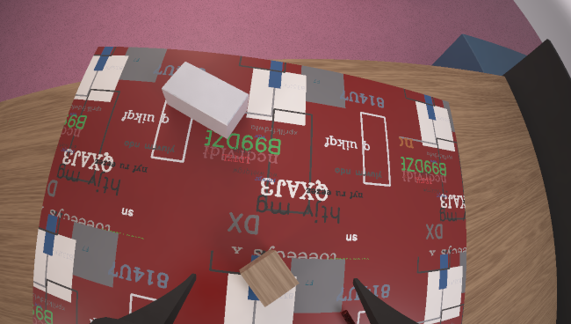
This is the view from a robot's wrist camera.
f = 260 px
1. Next: the block @ 269,276 or the box @ 205,99, which is closer to the camera?
A) the block
B) the box
A) the block
2. The point at 516,148 closer than the point at 343,148?
A) No
B) Yes
A) No
3. I'm wondering how far the box @ 205,99 is from the point at 516,148.
A) 9.7 inches
B) 17.6 inches
B) 17.6 inches
4. How much is the distance from the block @ 269,276 to the point at 410,182?
A) 6.6 inches
B) 13.9 inches
A) 6.6 inches
